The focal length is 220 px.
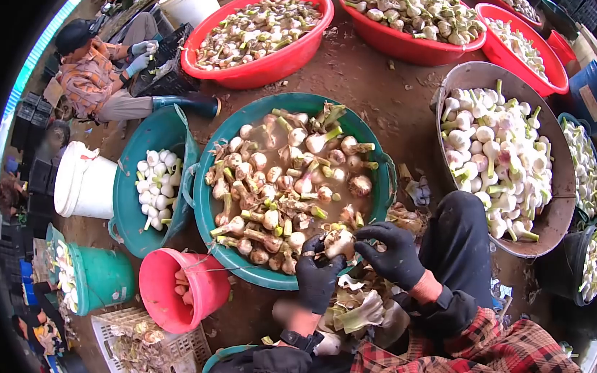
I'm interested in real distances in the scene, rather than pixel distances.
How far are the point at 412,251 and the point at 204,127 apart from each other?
90.6 cm

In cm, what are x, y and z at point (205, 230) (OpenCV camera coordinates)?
(-27.1, 11.9, 59.2)

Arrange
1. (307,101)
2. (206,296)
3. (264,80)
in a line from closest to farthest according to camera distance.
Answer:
(206,296)
(307,101)
(264,80)

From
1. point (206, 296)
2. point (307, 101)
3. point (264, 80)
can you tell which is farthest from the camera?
point (264, 80)

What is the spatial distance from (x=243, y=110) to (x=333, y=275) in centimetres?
55.2

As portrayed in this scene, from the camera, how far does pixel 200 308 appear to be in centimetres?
49.1

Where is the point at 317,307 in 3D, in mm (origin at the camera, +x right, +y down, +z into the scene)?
(26, 186, 306)

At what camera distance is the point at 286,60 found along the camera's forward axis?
2.347 ft

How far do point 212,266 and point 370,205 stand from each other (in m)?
0.486

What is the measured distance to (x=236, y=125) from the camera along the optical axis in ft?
2.202

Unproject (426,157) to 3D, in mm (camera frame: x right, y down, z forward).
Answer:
(447, -112, 686)

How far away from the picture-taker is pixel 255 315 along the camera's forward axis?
678mm

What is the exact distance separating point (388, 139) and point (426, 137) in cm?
14.7

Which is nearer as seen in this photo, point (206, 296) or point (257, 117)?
point (206, 296)

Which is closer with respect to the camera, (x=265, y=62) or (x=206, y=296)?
(x=206, y=296)

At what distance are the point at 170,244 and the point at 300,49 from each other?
92.8cm

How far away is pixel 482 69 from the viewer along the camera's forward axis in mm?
497

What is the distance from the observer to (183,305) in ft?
2.091

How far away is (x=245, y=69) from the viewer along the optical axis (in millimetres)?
671

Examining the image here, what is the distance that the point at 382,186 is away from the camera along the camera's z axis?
1.704 feet

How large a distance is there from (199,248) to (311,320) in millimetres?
687

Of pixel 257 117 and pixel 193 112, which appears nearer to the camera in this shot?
pixel 257 117

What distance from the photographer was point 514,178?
39.0 cm
